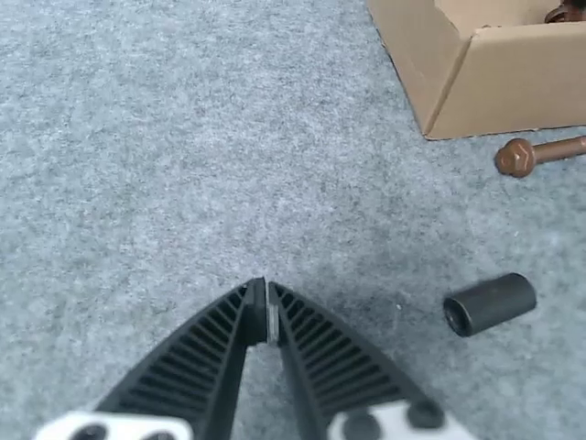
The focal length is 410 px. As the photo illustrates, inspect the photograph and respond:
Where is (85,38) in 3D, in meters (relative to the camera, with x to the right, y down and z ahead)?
(-0.134, -0.119, 0.272)

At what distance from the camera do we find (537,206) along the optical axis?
0.218 m

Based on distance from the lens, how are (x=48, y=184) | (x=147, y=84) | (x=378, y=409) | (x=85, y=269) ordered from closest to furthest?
(x=378, y=409) < (x=85, y=269) < (x=48, y=184) < (x=147, y=84)

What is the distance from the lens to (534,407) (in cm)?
17.0

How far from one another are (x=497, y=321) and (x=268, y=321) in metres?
0.109

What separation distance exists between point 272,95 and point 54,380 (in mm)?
184

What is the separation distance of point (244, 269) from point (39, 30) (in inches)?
8.72

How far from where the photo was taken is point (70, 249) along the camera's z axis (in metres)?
0.197

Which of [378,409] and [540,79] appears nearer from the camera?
[378,409]

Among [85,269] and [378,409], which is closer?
[378,409]

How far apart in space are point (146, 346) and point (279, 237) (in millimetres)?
76

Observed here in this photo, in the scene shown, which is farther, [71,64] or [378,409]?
[71,64]

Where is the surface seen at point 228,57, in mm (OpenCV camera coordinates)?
(-40, -105, 266)

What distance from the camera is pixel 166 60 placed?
0.262 meters

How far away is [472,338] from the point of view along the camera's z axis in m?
0.183

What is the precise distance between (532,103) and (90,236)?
238mm

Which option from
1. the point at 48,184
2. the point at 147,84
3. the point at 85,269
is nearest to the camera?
the point at 85,269

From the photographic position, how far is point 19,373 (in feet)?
0.556

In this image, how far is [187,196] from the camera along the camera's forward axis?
21.3 centimetres

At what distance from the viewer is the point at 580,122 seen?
0.245m

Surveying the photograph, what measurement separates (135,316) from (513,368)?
6.47 inches

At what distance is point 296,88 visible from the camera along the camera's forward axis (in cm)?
25.5

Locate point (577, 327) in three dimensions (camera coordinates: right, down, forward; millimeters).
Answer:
(129, 48, 187)
